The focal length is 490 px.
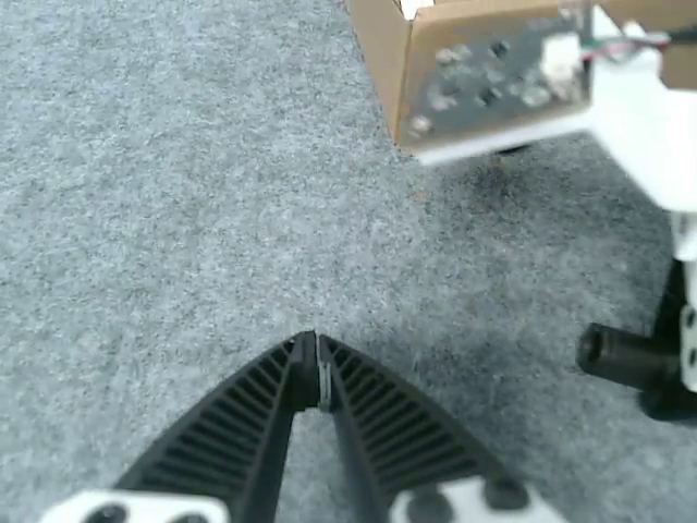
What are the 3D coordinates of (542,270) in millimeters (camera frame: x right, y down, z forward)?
(78, 4, 196)

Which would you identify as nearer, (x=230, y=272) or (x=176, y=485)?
(x=176, y=485)

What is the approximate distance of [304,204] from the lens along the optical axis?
21.0 cm

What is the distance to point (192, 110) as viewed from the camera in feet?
0.770

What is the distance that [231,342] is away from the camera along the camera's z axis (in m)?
0.182

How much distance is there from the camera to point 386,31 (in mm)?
200

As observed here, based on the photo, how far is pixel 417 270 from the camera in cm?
19.6

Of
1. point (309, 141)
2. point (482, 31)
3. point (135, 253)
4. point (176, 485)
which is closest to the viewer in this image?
point (176, 485)

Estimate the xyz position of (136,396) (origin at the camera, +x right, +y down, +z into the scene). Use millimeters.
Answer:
(-74, 47, 173)

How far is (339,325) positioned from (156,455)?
10.4cm

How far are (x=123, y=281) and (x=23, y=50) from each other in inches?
6.18

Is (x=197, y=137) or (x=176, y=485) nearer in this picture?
(x=176, y=485)

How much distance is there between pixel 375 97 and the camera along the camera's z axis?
9.46 inches

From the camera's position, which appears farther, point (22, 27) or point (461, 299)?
point (22, 27)

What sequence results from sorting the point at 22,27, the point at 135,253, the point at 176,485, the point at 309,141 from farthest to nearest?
1. the point at 22,27
2. the point at 309,141
3. the point at 135,253
4. the point at 176,485

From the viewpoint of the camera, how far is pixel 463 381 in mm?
176

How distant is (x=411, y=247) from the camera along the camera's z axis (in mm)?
201

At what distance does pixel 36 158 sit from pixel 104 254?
0.065m

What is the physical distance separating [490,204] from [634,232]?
2.33 inches

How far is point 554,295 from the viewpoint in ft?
0.628

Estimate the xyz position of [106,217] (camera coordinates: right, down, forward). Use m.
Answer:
(-0.101, -0.018, 0.207)

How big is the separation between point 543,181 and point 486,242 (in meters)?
0.043

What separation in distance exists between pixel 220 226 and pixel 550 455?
0.150 metres
